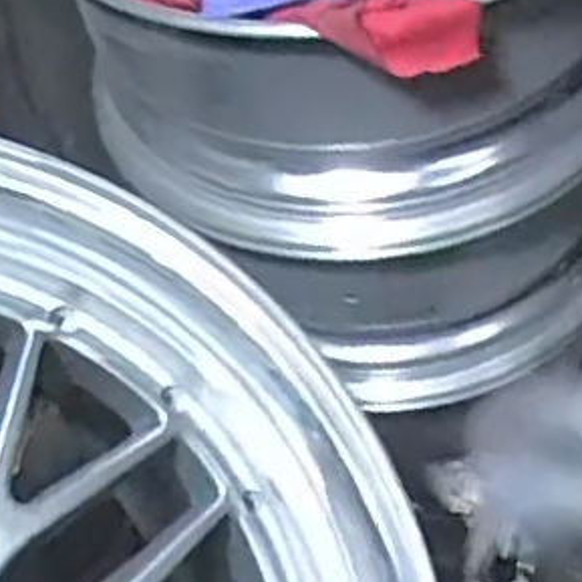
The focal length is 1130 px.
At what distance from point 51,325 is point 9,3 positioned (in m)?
0.607

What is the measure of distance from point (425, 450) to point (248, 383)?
20.67 inches

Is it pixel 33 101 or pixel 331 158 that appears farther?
pixel 33 101

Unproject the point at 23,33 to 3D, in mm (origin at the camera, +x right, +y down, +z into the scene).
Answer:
(-251, -244, 1095)

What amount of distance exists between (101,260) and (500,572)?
27.9 cm

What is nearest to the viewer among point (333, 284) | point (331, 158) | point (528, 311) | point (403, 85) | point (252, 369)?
point (252, 369)

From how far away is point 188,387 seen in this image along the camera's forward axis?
0.581 m

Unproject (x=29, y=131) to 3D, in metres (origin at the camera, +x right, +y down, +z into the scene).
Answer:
(-0.256, -0.158, 1.148)

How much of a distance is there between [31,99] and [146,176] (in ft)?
0.827

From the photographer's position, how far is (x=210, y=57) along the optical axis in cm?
77.3

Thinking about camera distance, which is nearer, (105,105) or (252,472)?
(252,472)

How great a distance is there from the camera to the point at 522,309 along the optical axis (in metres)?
1.036

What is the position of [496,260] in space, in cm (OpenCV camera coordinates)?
(17.5, -2.6, 95.5)

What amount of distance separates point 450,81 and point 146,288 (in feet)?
0.977

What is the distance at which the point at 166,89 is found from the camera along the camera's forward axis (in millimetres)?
858

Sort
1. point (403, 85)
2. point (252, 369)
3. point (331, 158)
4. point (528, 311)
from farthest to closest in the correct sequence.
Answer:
point (528, 311) > point (331, 158) > point (403, 85) > point (252, 369)

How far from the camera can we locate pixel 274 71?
75.6cm

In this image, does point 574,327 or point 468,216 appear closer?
point 468,216

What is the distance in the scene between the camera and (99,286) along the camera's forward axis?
0.559 metres

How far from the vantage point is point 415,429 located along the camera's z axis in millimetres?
1049

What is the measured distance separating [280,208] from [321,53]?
18.0 centimetres

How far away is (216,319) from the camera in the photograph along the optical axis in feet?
1.828

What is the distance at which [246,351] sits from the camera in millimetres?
562
